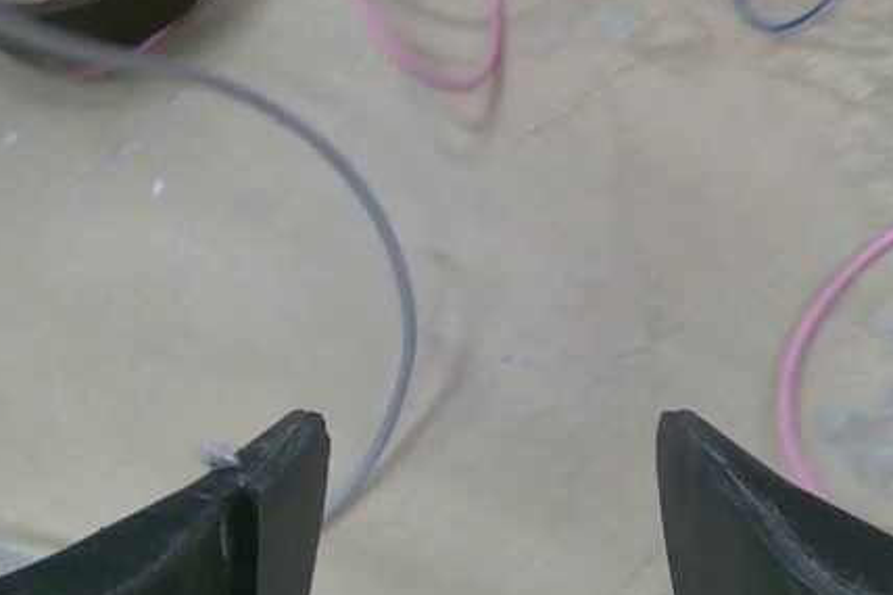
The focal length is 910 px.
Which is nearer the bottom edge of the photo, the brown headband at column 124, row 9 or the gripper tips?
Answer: the gripper tips
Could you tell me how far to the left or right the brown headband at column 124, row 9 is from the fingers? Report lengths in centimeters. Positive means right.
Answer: -13.9
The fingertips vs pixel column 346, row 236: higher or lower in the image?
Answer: lower
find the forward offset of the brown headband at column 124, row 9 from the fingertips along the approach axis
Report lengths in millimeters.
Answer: 224
